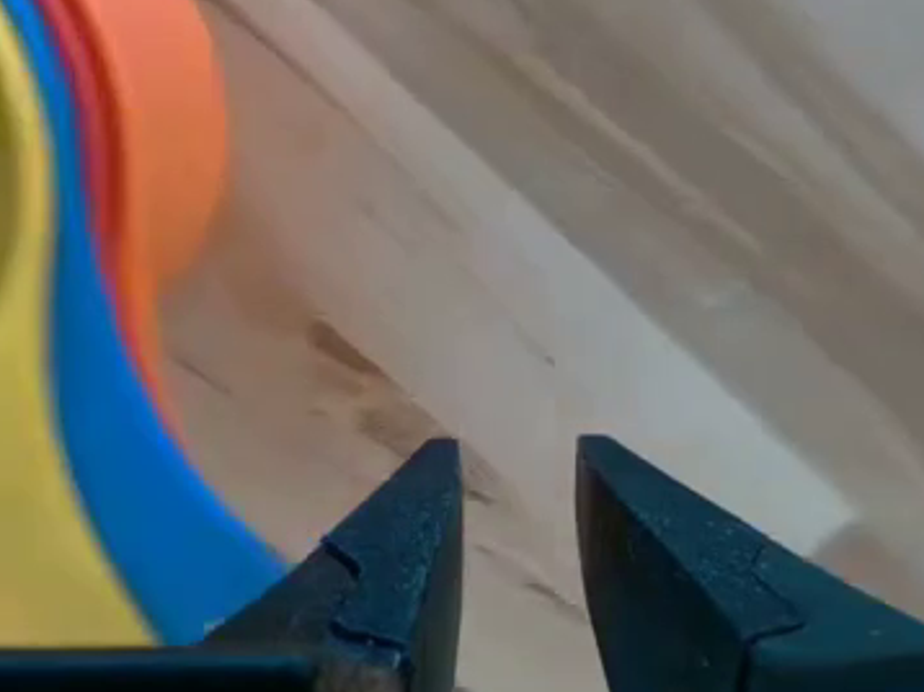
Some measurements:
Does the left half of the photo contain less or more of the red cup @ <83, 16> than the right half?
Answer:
More.
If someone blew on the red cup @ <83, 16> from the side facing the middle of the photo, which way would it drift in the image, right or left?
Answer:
Left.
